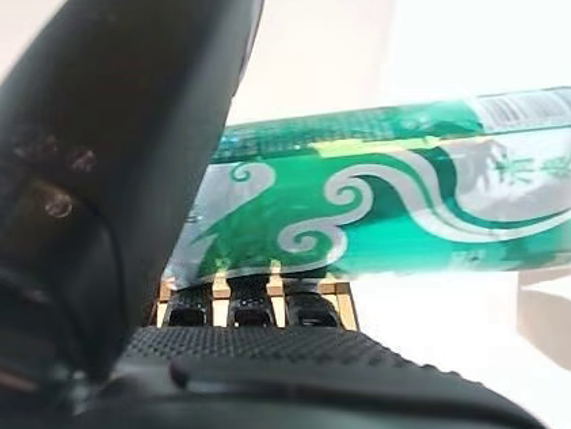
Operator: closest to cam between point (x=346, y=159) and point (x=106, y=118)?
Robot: point (x=106, y=118)
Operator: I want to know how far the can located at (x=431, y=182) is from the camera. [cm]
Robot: 12.6 centimeters
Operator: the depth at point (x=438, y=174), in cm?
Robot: 12.7 centimeters
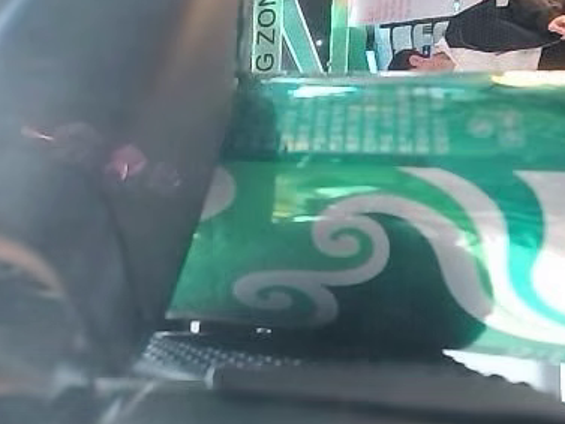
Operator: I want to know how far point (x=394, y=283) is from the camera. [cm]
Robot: 7.4 centimeters
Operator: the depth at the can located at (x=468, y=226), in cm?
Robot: 7.4 centimeters
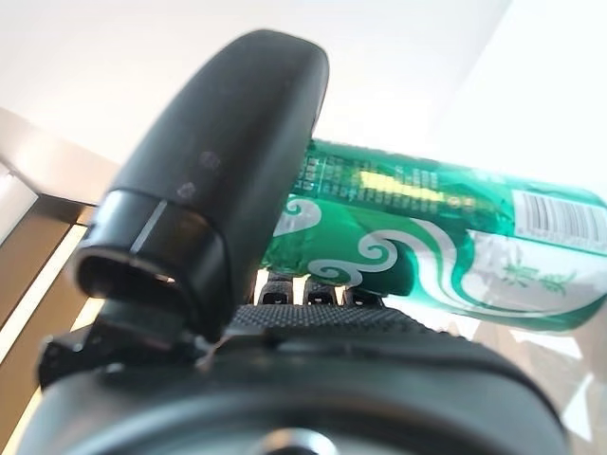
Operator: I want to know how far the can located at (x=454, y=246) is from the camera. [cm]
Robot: 10.7 centimeters
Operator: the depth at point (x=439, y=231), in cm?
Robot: 10.6 centimeters
